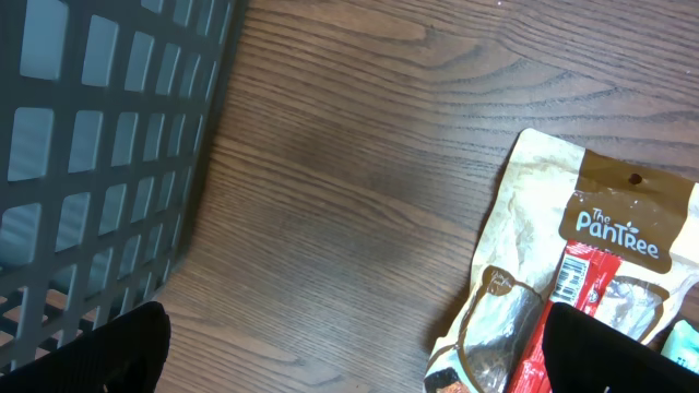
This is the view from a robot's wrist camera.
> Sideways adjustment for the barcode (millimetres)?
right: 144
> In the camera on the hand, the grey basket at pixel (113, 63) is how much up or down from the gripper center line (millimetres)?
up: 59
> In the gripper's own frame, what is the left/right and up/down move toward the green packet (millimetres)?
right: 224 and down: 125
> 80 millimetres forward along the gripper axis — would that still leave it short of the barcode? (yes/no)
Yes.
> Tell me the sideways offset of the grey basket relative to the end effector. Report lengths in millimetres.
left: 93
